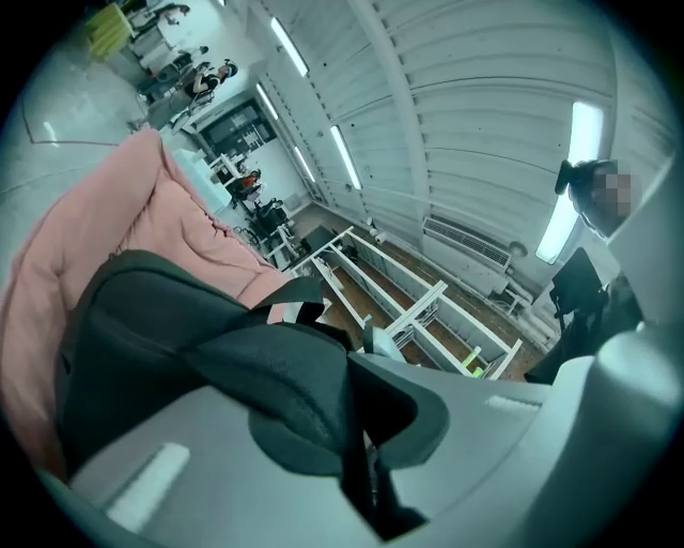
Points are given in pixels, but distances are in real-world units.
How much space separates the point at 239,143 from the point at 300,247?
4289 mm

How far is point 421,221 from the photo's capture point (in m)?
2.34

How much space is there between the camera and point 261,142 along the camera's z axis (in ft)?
13.76

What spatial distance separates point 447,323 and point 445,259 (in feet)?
3.18

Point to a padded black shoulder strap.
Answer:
(268, 375)

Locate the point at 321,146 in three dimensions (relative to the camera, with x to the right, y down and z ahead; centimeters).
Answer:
(-50.6, -332.1, 358.0)

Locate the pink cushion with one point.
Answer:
(119, 213)

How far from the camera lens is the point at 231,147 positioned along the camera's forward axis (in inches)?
153.88

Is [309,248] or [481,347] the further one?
[309,248]

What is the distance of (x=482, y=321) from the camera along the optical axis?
1.71m

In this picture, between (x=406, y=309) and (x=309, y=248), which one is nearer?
(x=406, y=309)

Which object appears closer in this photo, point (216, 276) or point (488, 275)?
point (216, 276)

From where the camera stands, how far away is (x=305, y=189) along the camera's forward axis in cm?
505.9

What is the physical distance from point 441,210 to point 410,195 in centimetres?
51.6

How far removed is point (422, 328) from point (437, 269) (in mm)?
1347

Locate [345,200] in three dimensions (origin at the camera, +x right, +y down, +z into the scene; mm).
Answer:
(162, -2224, 4729)

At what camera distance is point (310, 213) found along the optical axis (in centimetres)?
535.4

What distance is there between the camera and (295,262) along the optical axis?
3.71 m

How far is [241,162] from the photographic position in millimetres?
3376
